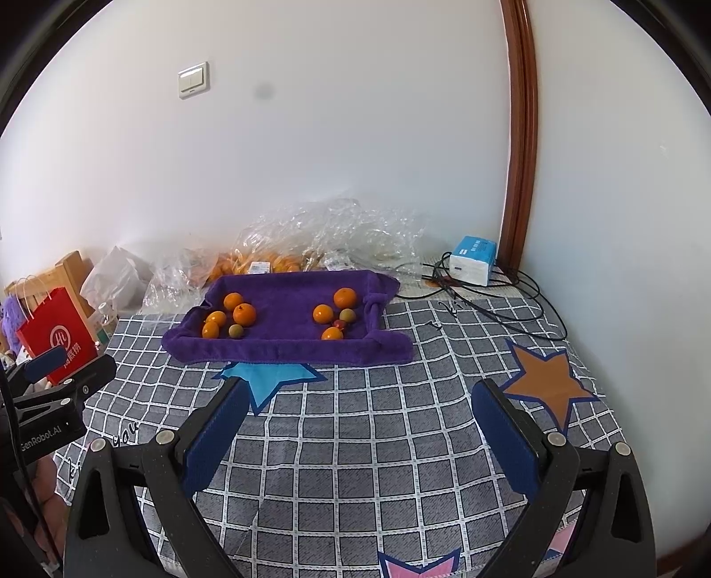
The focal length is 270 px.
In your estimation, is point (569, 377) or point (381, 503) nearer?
point (381, 503)

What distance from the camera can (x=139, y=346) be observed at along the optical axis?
0.409m

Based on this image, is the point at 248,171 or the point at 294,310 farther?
the point at 248,171

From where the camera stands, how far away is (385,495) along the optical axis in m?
0.232

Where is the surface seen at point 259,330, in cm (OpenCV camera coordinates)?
(-17.5, 4.8, 45.0)

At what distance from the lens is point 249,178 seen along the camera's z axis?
581 mm

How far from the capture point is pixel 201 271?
546 millimetres

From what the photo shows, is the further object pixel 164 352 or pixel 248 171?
pixel 248 171

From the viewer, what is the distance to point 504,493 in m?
0.211

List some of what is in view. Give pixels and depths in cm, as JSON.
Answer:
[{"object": "brown-green fruit", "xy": [347, 315], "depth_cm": 45.0}, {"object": "blue-white box", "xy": [472, 260], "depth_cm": 53.7}, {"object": "purple towel", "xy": [289, 351], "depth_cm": 38.3}]

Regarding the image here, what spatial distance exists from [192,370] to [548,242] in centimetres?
76.9

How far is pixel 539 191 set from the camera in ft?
1.723

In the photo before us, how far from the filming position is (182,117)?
1.527 ft

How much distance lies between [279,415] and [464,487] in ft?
0.780

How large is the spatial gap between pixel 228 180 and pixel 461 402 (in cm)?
68.1

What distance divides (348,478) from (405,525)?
0.081 m

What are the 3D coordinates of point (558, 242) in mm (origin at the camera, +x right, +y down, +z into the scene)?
(440, -133, 484)

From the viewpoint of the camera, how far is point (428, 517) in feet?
0.680
